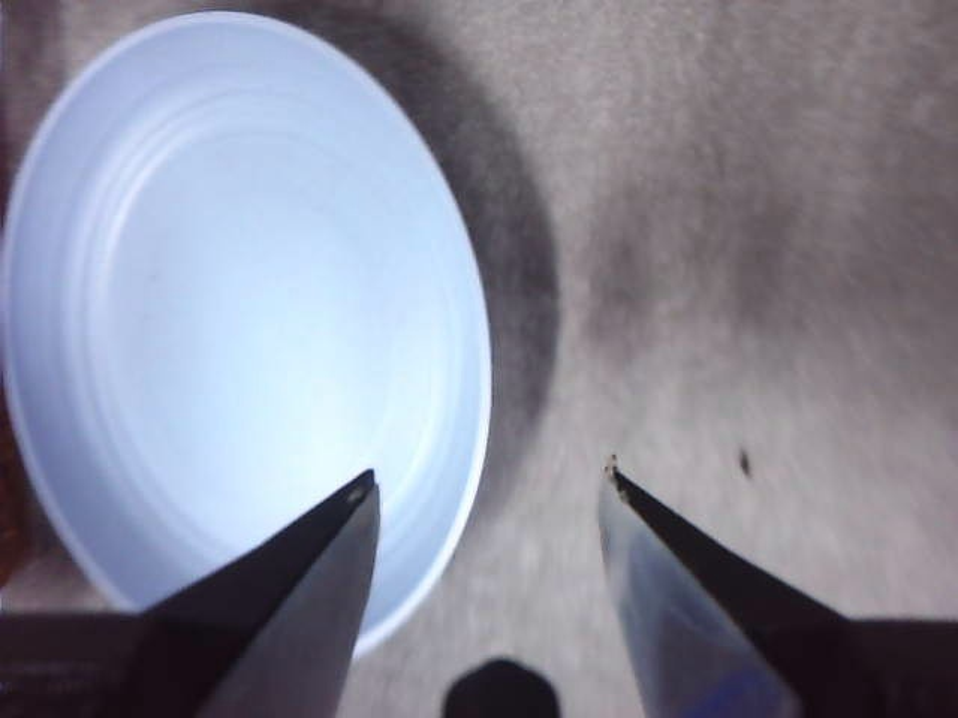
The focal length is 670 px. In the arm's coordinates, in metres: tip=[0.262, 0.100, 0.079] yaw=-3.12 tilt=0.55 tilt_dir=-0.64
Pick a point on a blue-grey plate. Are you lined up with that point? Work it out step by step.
Blue-grey plate: at (241, 329)
Spot straight below the gripper: (602, 456)
Gap right in the image ≈ -0.130 m
Gap up in the image ≈ 0.032 m
Image right, in the arm's axes = (cos(yaw), sin(yaw)) = (cos(-3.12), sin(-3.12)) = (-1.000, -0.022)
Image up, in the arm's axes = (-sin(yaw), cos(yaw)) = (0.022, -1.000)
Move = gap right × image right + gap up × image up = -0.130 × (-1.000, -0.022) + 0.032 × (0.022, -1.000) = (0.131, -0.029) m
Target = tip + move = (0.262, 0.100) + (0.131, -0.029) = (0.393, 0.071) m
Distance to move = √(0.131² + (-0.029)²) = 0.134 m
Lined up (within 0.02 m)? 0.134 ≥ 0.02, so no
